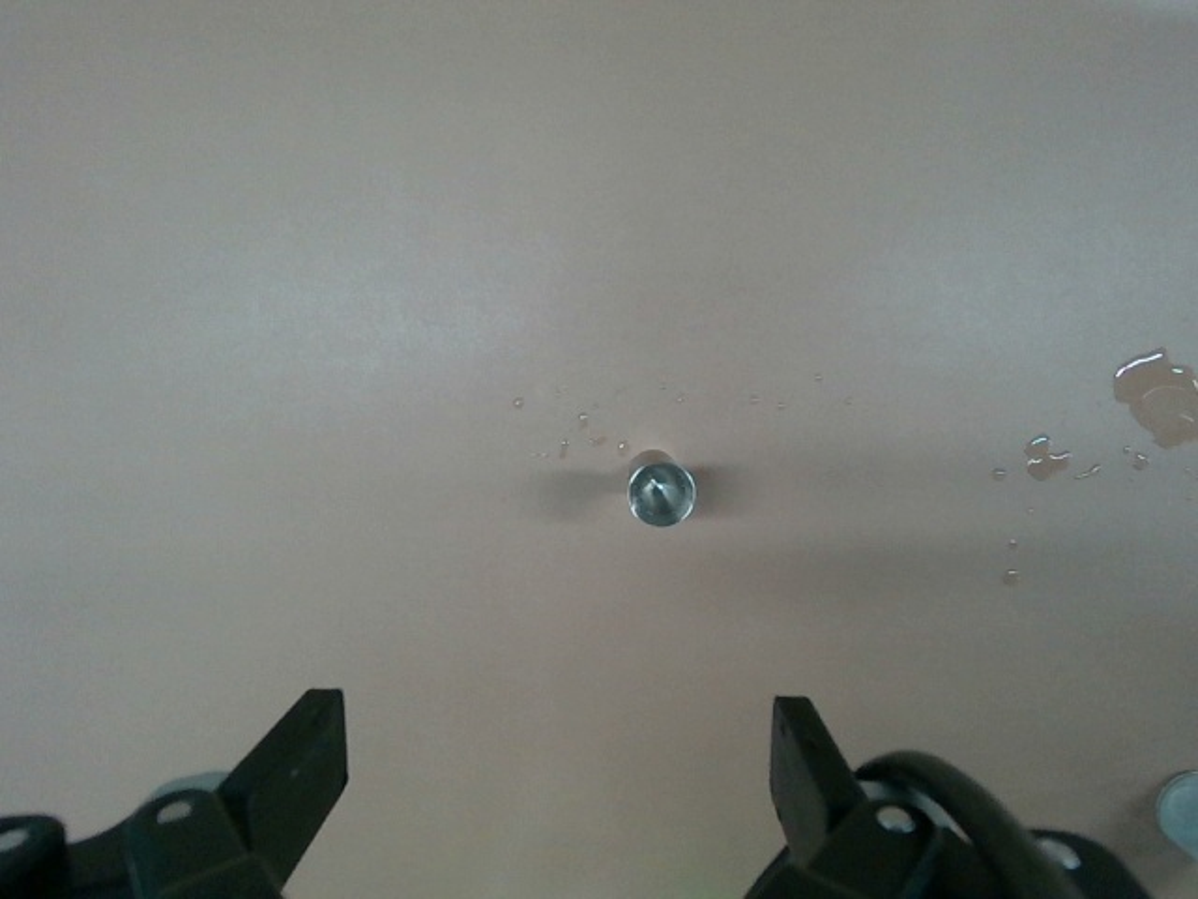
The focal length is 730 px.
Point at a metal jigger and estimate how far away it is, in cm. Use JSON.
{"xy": [659, 495], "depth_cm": 59.2}
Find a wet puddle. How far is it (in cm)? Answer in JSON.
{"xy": [1155, 392], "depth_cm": 61.5}
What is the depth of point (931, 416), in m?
0.62
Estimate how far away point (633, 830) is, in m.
0.67
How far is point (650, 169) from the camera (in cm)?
60.1
